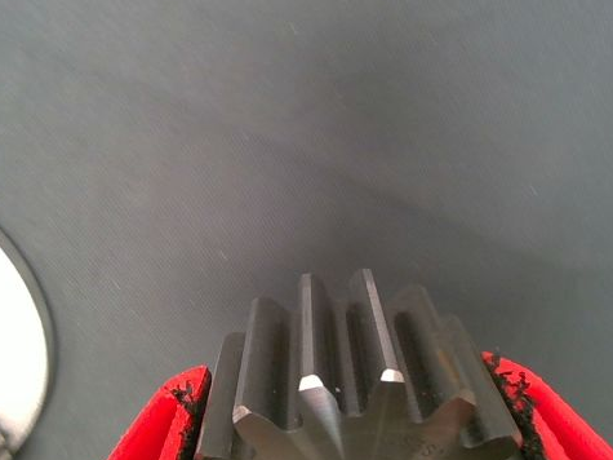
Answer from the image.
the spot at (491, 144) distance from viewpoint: 17.4 cm
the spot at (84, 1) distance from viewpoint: 14.4 cm
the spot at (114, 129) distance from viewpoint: 15.6 cm
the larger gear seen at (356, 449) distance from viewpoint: 6.8 cm
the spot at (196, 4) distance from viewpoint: 14.9 cm
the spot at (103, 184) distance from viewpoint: 16.1 cm
